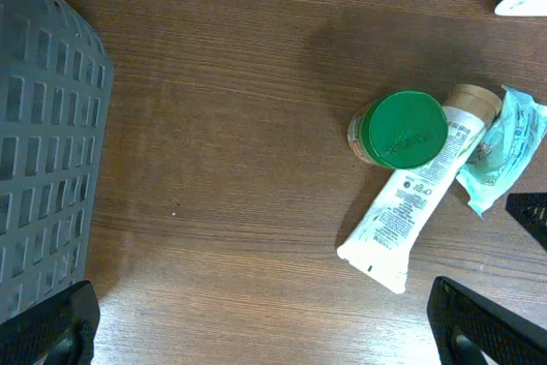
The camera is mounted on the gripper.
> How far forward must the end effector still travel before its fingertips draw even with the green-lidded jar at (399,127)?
197 mm.
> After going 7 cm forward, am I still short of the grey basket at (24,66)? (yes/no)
Yes.
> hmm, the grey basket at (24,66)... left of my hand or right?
Left.
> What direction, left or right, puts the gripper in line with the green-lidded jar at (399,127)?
Right.
